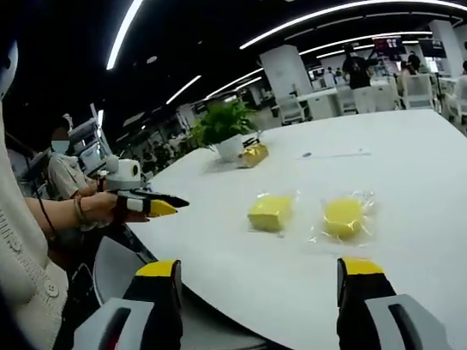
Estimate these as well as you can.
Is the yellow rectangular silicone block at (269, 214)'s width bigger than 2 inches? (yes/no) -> Yes
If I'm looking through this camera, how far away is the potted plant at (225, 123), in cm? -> 87.6 centimeters
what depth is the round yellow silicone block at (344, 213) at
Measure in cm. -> 29.7 centimeters
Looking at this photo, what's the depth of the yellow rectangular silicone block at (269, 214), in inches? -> 14.9 inches
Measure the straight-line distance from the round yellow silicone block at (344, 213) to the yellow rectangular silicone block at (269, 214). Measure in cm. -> 15.5 centimeters
